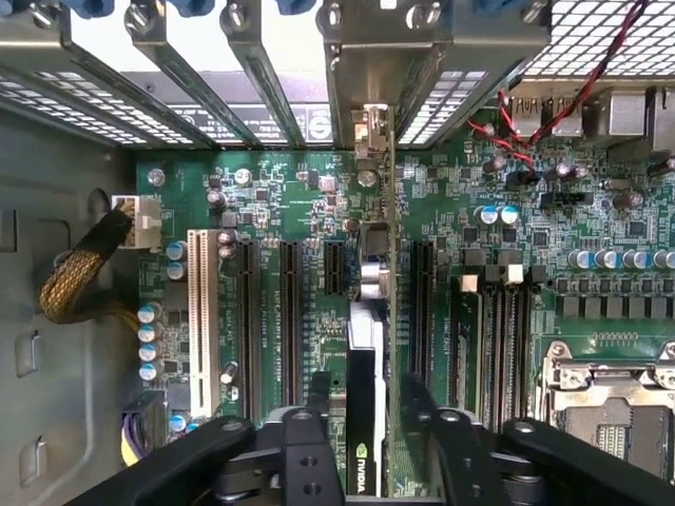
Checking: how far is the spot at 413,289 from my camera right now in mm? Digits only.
193
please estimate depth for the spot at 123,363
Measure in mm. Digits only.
196
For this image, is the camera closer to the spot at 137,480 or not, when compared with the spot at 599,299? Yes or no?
yes
